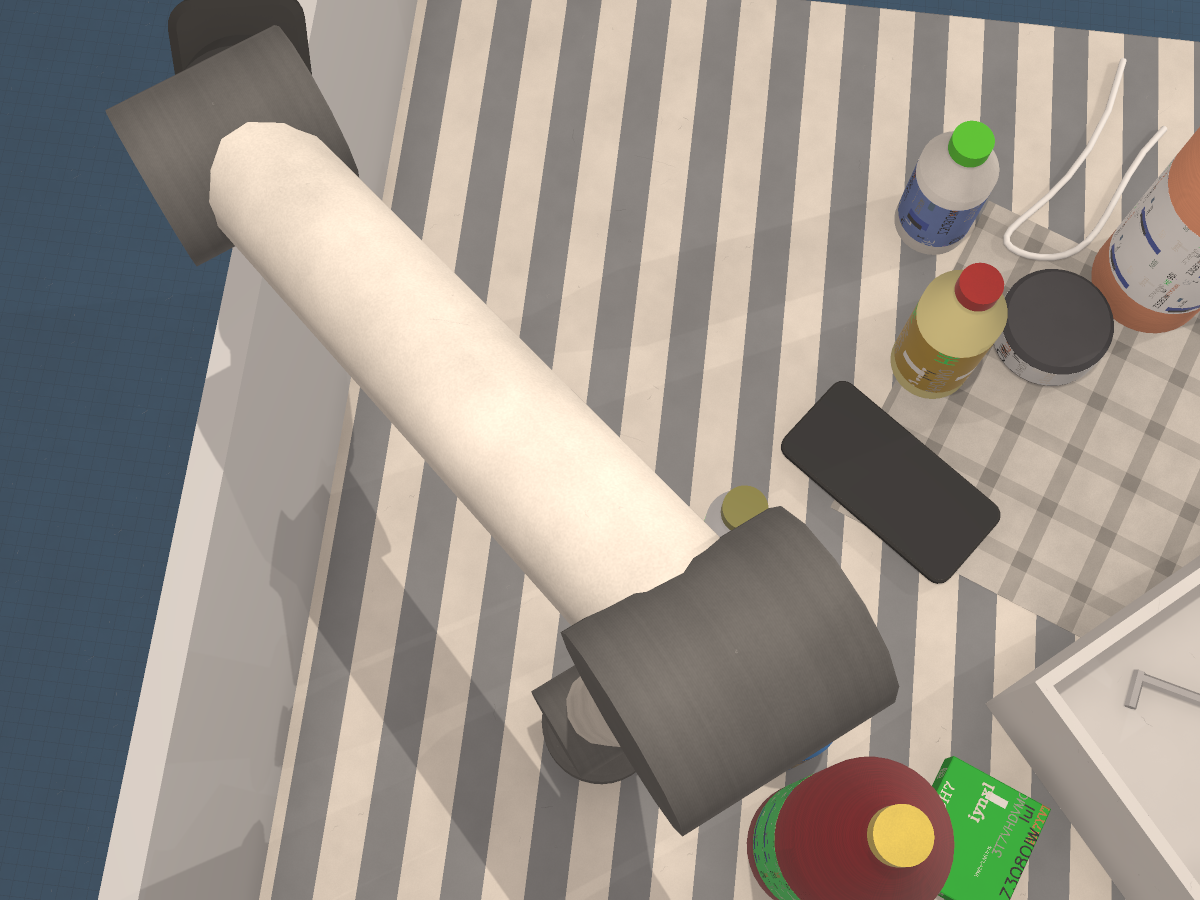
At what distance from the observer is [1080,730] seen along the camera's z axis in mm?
905

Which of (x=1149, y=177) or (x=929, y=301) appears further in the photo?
(x=1149, y=177)

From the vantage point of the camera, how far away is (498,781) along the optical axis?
3.316 ft

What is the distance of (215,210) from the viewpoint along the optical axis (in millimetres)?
498

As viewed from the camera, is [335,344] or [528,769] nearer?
[335,344]

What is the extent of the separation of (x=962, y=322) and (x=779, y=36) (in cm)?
34.2

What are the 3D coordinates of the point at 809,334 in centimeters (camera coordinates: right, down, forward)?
(16.2, -8.9, 110.8)

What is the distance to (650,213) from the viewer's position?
113.6cm

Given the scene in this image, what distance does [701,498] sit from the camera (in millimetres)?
1070

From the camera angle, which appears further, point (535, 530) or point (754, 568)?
point (535, 530)

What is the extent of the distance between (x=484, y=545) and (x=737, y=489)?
0.218m

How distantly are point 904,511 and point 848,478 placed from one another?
0.047m

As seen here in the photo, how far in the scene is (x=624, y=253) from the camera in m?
1.126

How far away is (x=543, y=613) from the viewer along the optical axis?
3.428 feet

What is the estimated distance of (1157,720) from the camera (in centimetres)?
102.3

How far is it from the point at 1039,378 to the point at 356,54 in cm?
55.3

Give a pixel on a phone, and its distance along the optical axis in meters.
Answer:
(890,481), 1.066 meters

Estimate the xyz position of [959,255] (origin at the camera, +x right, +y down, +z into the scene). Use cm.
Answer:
(28.3, -15.3, 112.8)
